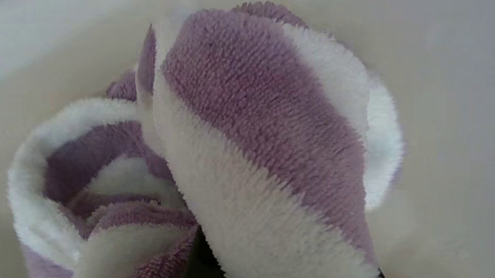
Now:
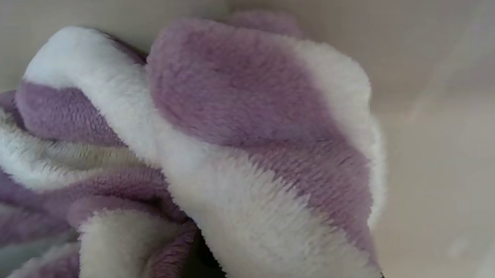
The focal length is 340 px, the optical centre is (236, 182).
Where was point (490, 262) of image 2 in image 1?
out of view
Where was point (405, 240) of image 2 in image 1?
out of view
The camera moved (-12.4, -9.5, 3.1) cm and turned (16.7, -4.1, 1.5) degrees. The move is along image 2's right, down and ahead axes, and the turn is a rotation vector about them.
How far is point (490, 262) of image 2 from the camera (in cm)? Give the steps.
In image 1: out of view, so can't triangulate
Depth by eye ≈ 16.9 cm
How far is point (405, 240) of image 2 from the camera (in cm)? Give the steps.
In image 1: out of view, so can't triangulate
Depth by eye ≈ 16.9 cm
